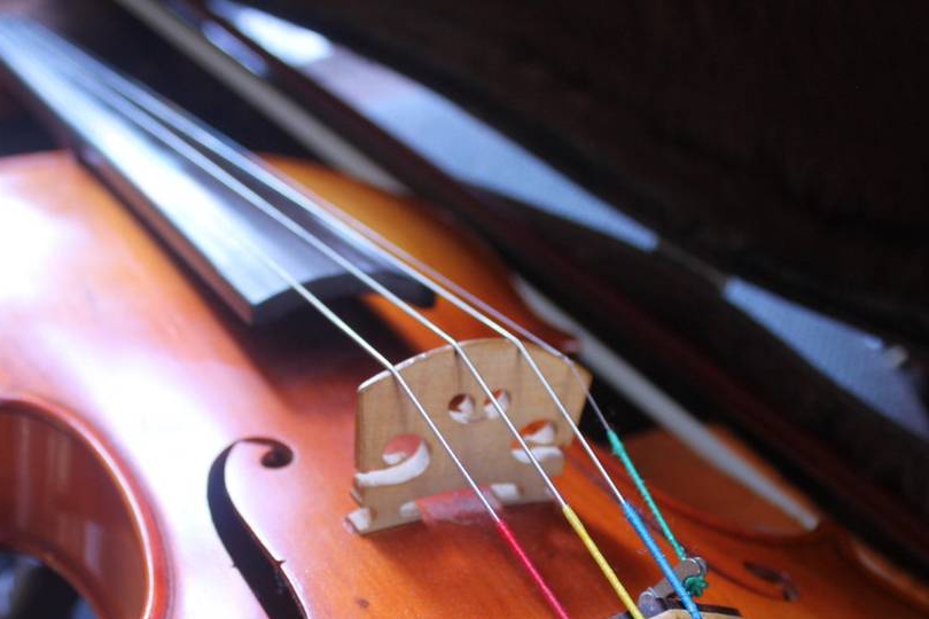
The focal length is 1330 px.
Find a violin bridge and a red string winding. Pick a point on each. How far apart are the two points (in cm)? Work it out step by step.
Violin bridge: pixel (463, 426), depth ≈ 23.2 cm
Red string winding: pixel (554, 606), depth ≈ 21.0 cm
Gap across the image ≈ 3.0 cm
Depth gap = 23.2 - 21.0 = 2.2 cm
Total distance = √(gap across the image² + depth gap²) = √(3.0² + 2.2²) = 3.7 cm
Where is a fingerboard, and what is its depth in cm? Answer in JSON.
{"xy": [187, 179], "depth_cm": 32.8}
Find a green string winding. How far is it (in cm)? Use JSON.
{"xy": [649, 501], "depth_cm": 22.9}
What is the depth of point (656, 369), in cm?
32.0
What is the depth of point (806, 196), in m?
0.30
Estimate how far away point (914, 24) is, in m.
0.26
